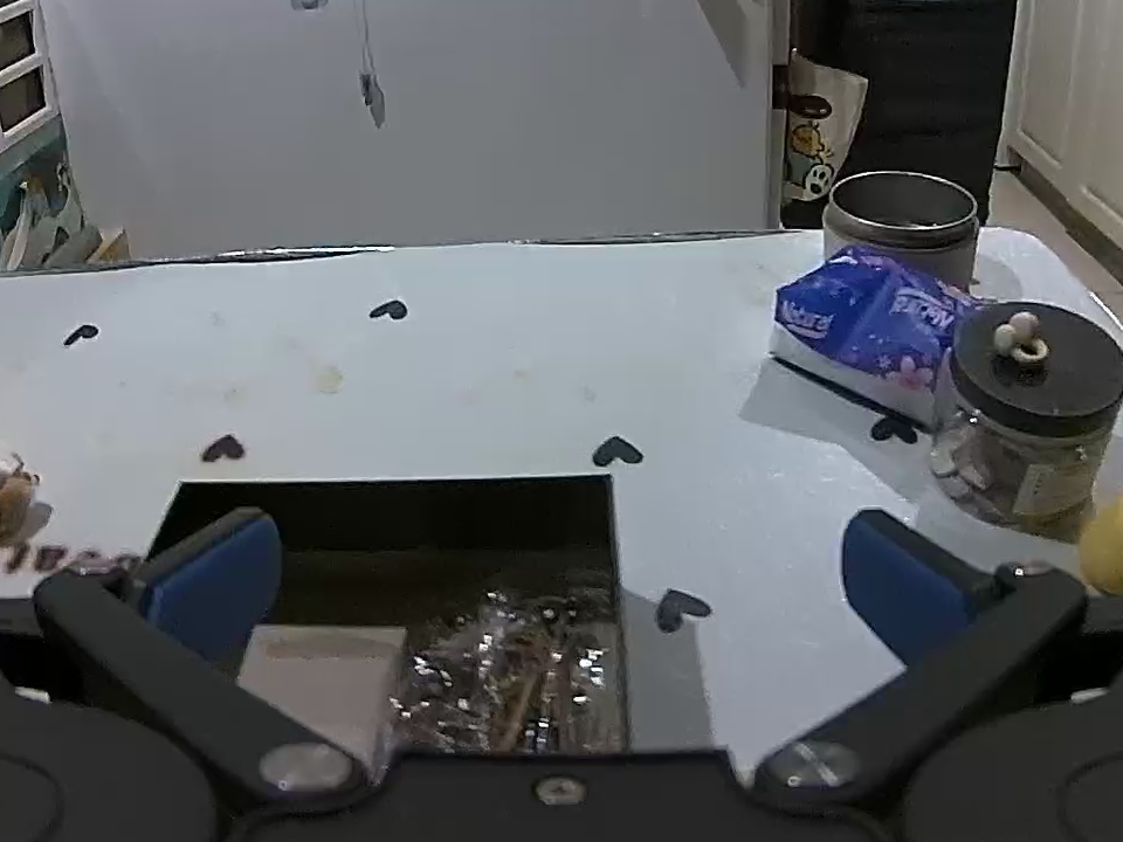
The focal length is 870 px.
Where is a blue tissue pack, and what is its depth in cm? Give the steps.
Position in the image: (870, 326)
Edge pixels: (843, 386), (900, 262)
Span in pixels = √((900 − 843)² + (386 − 262)²) = 136 px
Physical span ≈ 8.3 cm
Distance from the camera = focal length × physical span ÷ span in pixels = 870 × 8.3 ÷ 136 = 53.1 cm
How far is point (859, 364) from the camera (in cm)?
49.0
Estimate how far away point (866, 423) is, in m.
0.488
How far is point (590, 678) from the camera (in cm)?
32.8
